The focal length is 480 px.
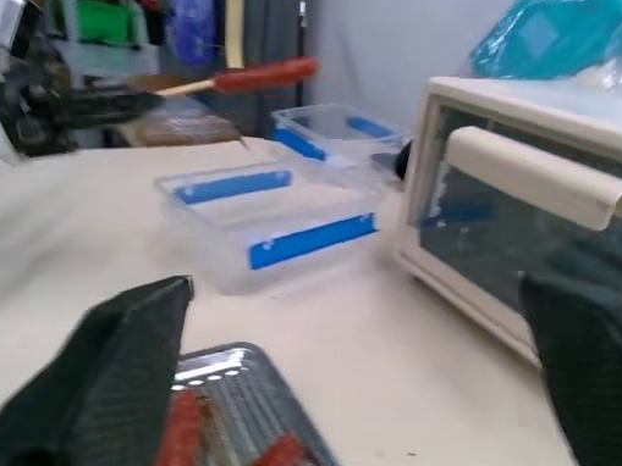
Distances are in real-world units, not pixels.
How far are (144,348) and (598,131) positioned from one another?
31.8 centimetres

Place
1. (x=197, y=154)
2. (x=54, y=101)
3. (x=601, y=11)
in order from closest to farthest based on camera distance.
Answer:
(x=54, y=101), (x=601, y=11), (x=197, y=154)

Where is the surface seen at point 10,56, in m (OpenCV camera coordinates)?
(-0.208, -0.122, 0.345)

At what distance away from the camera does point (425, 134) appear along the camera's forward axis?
419 millimetres

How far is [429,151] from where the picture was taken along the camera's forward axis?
16.46 inches

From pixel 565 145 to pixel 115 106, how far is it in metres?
0.317

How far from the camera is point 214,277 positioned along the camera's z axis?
45.2 centimetres

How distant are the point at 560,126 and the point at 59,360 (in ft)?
1.100

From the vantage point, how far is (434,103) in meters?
0.407

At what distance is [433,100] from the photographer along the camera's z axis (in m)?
0.408

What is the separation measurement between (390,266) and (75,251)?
31.0 cm

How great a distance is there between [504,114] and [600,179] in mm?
106

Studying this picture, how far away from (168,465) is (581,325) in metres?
0.232

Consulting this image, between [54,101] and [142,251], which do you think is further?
[142,251]

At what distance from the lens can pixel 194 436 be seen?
0.264 m

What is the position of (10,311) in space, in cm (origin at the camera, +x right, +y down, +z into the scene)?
(-23.2, 6.1, 37.8)

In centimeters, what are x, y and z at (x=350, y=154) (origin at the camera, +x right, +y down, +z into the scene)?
(5.4, -10.9, 67.0)

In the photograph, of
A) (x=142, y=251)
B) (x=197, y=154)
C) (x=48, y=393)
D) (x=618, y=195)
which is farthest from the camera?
(x=197, y=154)

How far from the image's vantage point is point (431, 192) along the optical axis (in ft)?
1.385

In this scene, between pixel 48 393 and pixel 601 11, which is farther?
pixel 601 11

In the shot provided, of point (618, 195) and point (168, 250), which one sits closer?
point (618, 195)

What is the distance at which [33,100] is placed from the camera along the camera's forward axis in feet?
1.105

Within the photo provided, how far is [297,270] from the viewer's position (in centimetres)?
47.7
